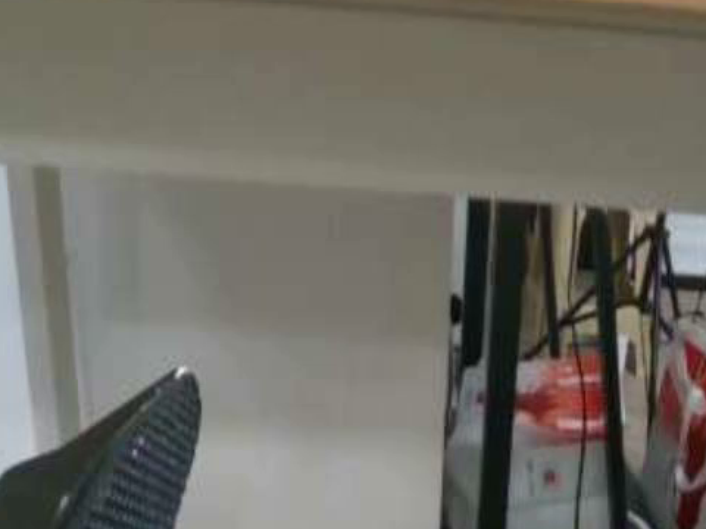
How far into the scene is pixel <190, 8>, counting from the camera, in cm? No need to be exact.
17 cm.
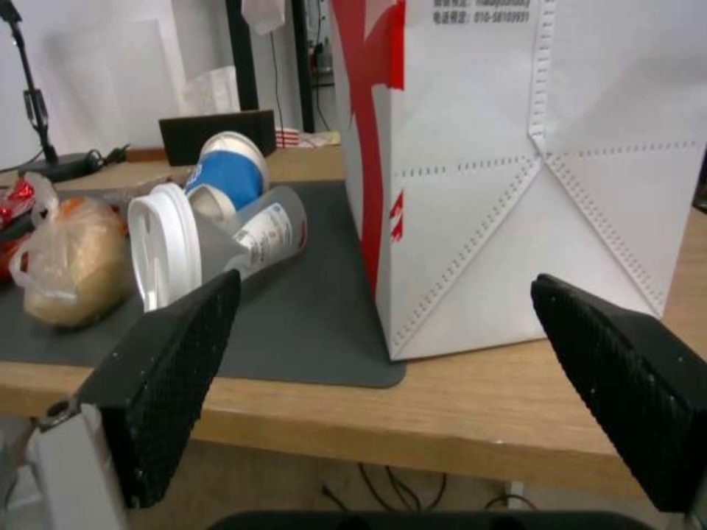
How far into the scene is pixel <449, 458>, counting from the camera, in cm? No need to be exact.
18 cm.
